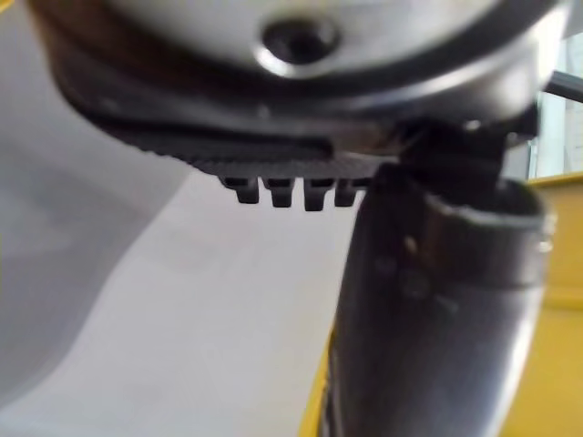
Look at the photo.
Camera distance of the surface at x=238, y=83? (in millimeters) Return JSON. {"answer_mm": 44}
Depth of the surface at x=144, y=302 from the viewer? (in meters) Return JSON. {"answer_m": 0.190}
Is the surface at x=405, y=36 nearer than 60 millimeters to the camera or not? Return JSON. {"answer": true}
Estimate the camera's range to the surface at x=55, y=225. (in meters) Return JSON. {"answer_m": 0.159}
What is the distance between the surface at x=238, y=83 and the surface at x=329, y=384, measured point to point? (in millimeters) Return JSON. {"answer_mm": 67}
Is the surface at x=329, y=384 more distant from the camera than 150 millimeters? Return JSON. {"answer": false}
